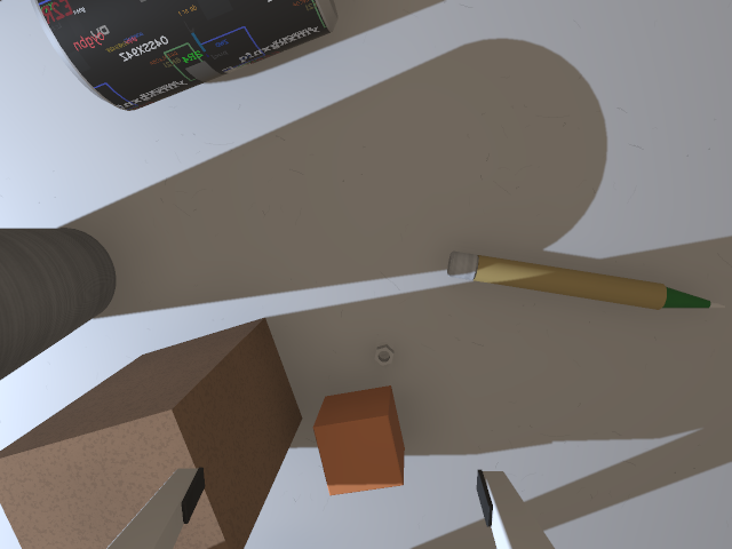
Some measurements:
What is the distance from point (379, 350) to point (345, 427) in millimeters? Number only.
47
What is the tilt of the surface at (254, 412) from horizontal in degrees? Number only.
90
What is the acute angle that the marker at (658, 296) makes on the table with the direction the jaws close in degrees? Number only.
8
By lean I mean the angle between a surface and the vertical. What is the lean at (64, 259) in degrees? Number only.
6
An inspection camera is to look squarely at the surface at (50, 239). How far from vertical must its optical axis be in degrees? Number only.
84
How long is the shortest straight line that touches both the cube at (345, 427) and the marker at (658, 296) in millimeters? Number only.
71
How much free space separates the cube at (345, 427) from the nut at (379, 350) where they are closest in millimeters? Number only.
14
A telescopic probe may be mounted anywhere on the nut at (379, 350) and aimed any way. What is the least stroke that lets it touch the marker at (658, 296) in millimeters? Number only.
52
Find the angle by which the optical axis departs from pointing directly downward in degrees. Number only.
12
